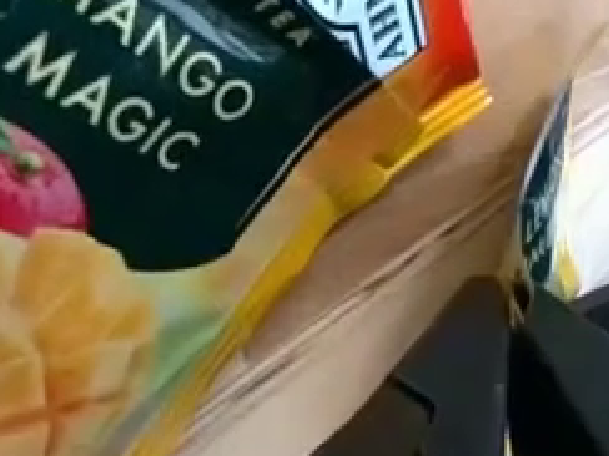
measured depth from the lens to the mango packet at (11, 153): 6.9 cm
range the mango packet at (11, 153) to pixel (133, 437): 3.7 cm
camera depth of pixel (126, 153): 7.4 cm
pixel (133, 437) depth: 9.2 cm
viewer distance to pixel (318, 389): 12.2 cm
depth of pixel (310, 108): 8.3 cm
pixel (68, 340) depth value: 8.0 cm
